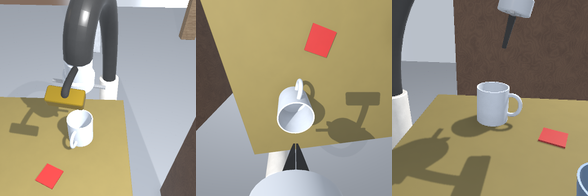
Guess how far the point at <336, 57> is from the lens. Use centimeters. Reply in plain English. Somewhere near 30.8 cm.
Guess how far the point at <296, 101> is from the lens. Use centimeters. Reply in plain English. Somewhere near 25.2 cm.
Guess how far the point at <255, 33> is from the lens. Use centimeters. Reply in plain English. Somewhere near 27.2 cm.
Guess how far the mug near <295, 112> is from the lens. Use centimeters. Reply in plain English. Somewhere near 36.2 cm.
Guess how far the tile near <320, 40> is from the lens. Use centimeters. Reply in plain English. Somewhere near 28.4 cm.
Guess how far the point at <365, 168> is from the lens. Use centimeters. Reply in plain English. Somewhere near 194.6 cm.
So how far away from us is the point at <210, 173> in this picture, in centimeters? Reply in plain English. 173.4 cm from the camera.
